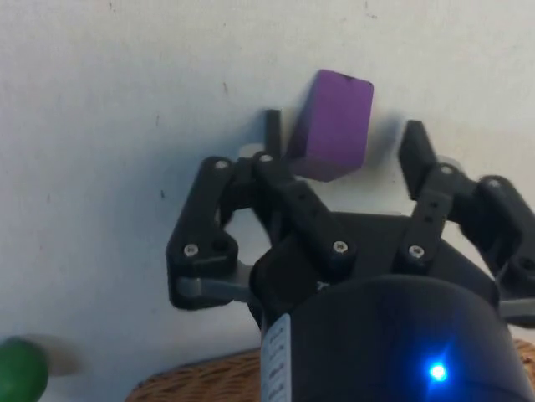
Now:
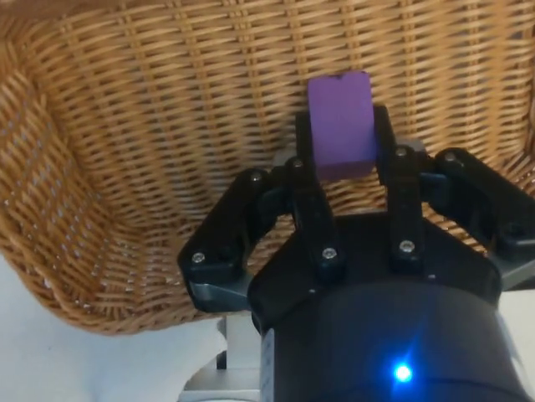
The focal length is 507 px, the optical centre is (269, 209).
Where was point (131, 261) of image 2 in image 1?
out of view
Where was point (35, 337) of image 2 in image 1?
out of view
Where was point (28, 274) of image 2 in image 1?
out of view
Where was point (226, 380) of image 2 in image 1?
out of view
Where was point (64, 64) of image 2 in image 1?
out of view
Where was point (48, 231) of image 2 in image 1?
out of view
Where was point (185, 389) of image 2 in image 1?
out of view
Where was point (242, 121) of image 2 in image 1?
out of view
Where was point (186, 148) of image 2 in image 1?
out of view
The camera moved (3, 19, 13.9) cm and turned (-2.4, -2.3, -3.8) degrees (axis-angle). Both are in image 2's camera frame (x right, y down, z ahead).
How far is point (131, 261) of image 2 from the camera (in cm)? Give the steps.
Match in image 1: out of view, so can't triangulate
Depth ≈ 29.8 cm
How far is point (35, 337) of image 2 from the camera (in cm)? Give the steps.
Match in image 1: out of view, so can't triangulate
Depth ≈ 39.1 cm
